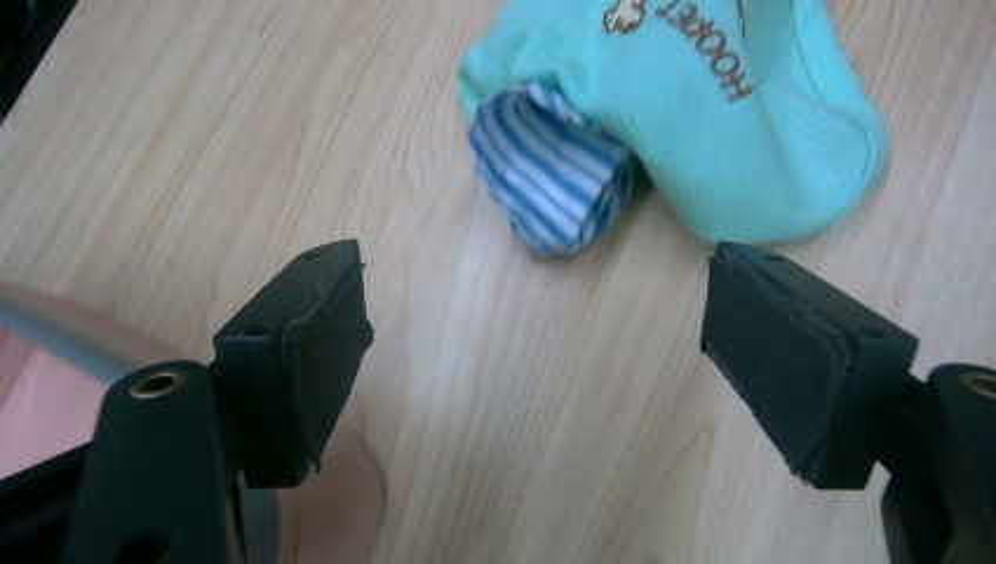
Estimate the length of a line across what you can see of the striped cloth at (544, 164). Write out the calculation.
Physical size ~ 6.6 cm
Edges: (483, 103), (606, 226)
Size in pixels = sqrt((606 - 483)**2 + (226 - 103)**2) = 174 px
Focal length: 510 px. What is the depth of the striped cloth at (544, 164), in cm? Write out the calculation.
Depth = focal length * physical size / size in pixels = 510 * 6.6 / 174 = 19.3 cm
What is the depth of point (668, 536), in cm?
17.0
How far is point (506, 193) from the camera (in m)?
0.192
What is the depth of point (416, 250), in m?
0.224
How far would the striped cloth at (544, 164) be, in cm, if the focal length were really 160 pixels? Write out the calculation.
Depth = focal length * physical size / size in pixels = 160 * 6.6 / 174 = 6.1 cm
